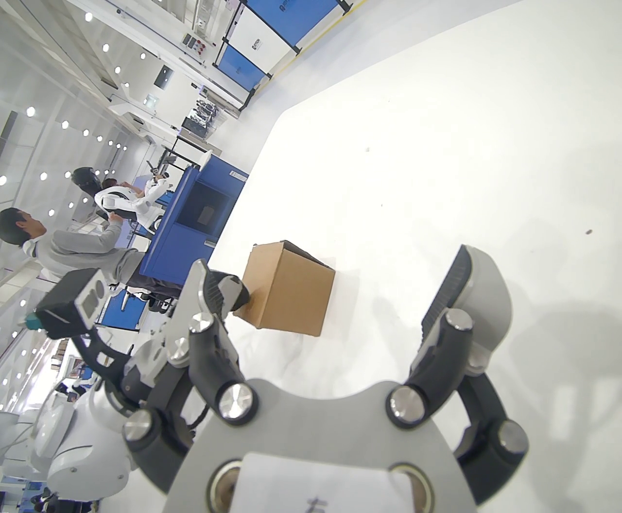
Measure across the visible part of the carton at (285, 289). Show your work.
Physical size ≈ 8.9 cm
Edge pixels: (276, 329), (296, 246)
Size in the image = √((296 - 276)² + (329 - 246)²) = 85 px
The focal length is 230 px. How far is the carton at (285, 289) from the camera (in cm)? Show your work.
Depth = focal length · physical size / size in the image = 230 · 8.9 / 85 = 24.1 cm
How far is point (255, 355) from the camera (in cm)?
34.5
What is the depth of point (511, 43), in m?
0.221
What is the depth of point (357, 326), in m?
0.235
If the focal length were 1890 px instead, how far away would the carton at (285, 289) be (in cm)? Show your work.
Depth = focal length · physical size / size in the image = 1890 · 8.9 / 85 = 197.9 cm
